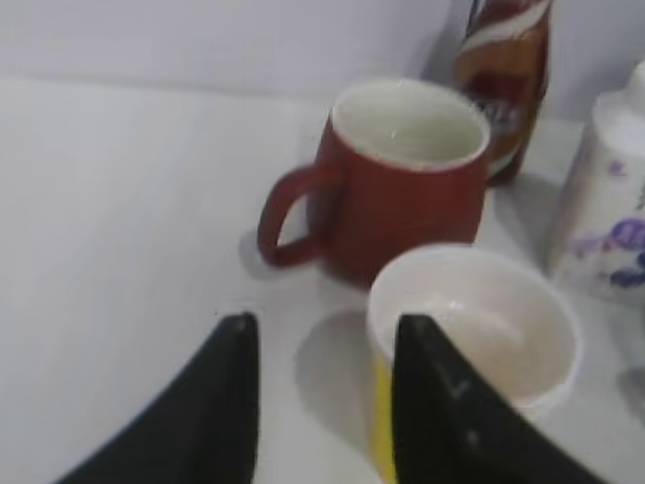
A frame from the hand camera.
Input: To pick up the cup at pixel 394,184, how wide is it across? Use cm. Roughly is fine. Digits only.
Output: 8
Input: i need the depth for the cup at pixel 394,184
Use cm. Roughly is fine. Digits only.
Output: 31
